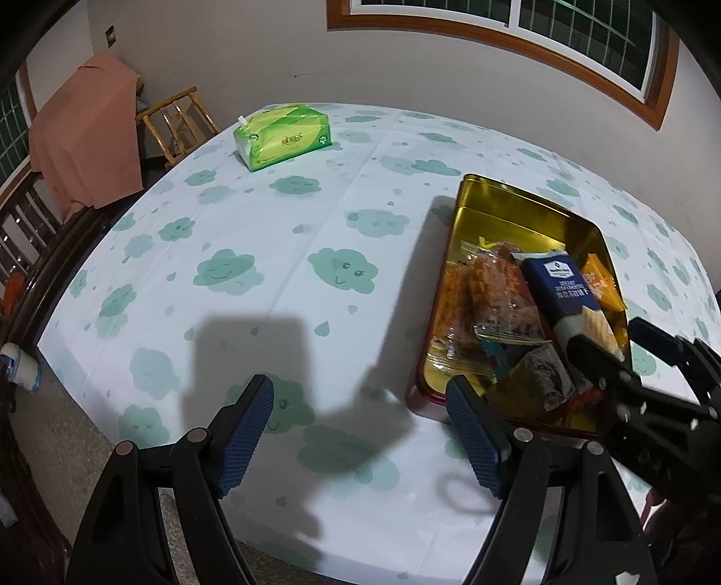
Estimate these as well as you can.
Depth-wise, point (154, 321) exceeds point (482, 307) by two inches.
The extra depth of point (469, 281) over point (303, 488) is two inches.
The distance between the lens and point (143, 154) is sixty-one inches.
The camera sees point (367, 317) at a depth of nine inches.
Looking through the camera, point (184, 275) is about ten inches away.
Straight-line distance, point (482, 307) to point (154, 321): eleven inches.
